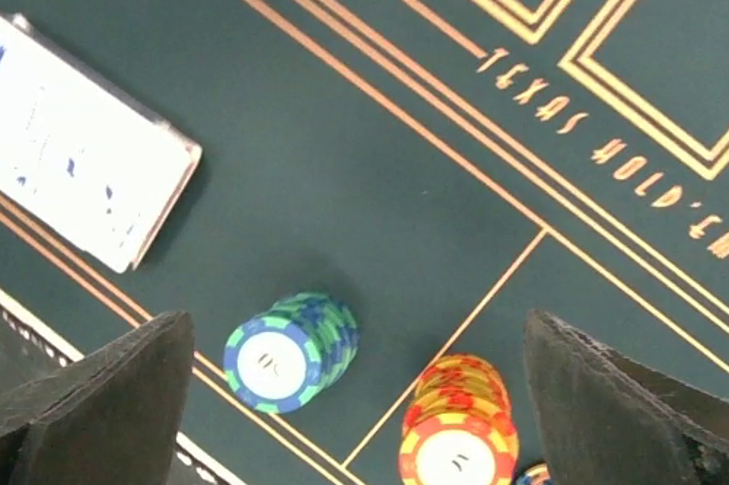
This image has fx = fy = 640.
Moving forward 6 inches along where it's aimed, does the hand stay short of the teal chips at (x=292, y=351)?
no
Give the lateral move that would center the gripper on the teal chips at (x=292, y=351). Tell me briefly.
Measured left/right from the fingertips, the teal chips at (x=292, y=351) sits 1.0 inches to the left.
